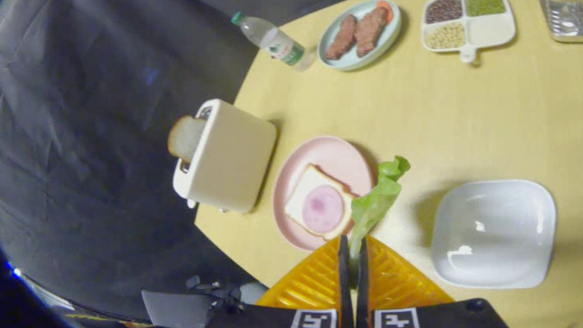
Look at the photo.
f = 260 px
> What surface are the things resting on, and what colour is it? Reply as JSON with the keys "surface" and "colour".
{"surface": "table", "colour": "pale yellow"}
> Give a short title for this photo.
Making a sandwich with a gripper
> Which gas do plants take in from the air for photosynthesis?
Plants take in carbon dioxide for photosynthesis.
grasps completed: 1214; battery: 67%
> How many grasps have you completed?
I have completed 1214 grasps.
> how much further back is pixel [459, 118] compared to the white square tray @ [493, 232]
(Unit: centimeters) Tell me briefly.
7.5 centimetres farther.
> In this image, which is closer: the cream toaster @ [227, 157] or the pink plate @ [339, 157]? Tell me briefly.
The pink plate is in front.
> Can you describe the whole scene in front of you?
A pale yellow table holds food and kitchen items, including a toaster with bread in it, a bottle, a plate of what looks like meat and a divided dish. In the middle, a pink plate holds a slice of bread with a round pink slice on top. My gripper is holding a green leaf beside that plate, and there is a white square dish to the right.
